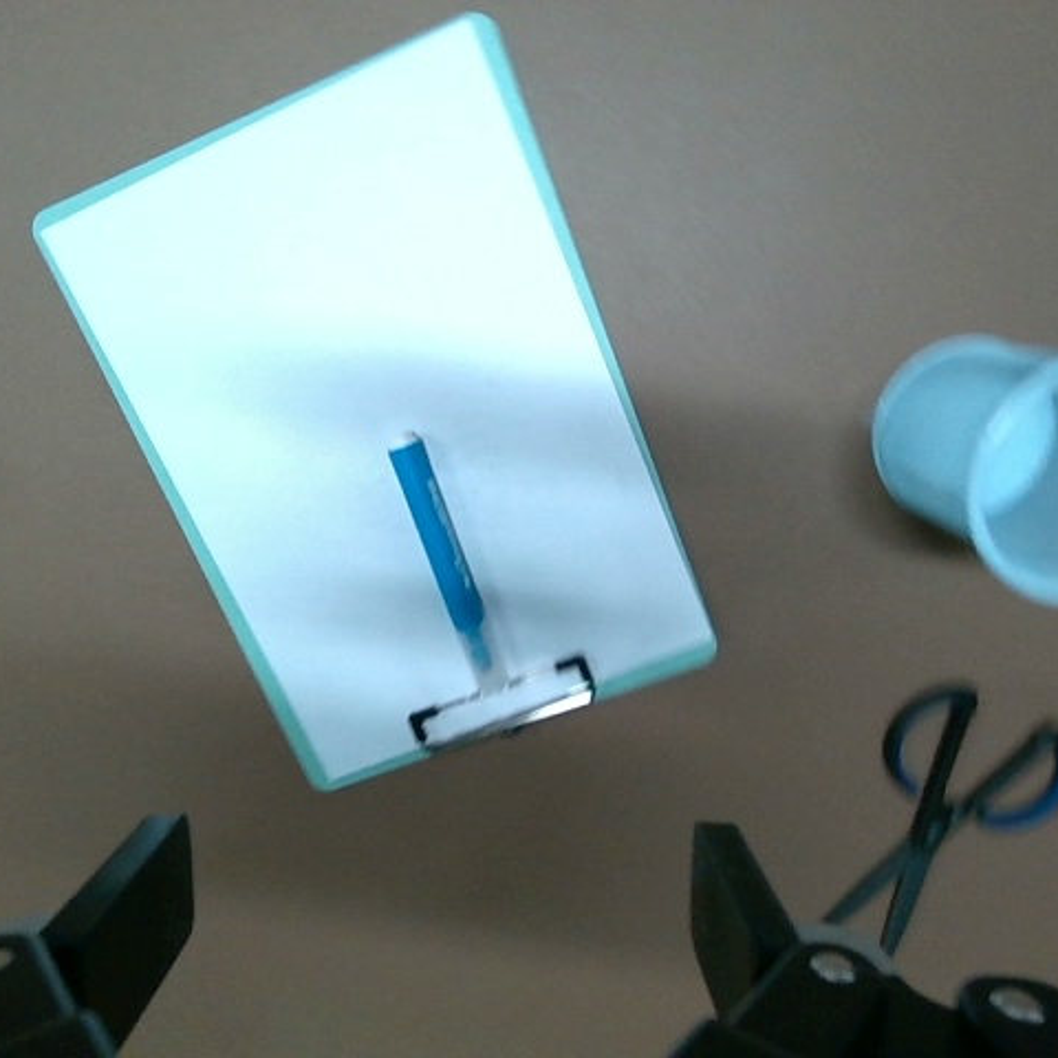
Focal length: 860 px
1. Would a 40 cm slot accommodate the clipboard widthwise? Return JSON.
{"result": true}
